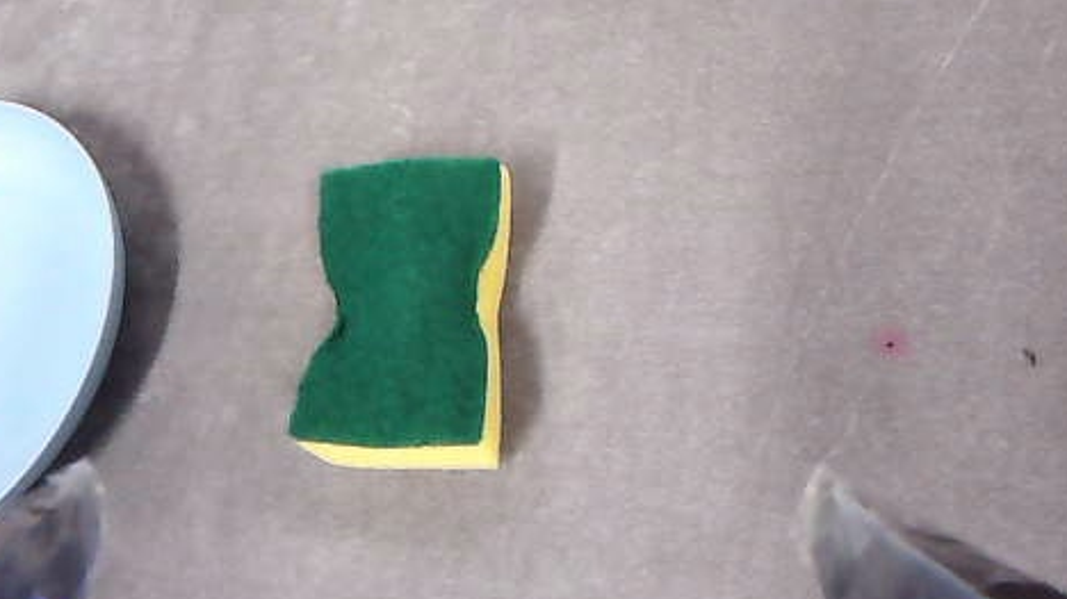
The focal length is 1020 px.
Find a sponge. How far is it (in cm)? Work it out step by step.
Position in the image: (404, 313)
Opposite edges: (394, 467), (408, 160)
Size in pixels = √((408 - 394)² + (467 - 160)²) = 307 px
Physical size ≈ 10.4 cm
Distance = focal length × physical size / size in pixels = 1020 × 10.4 / 307 = 34.6 cm
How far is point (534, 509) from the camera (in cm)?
33.1
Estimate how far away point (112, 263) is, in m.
0.39
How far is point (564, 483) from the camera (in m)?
0.33
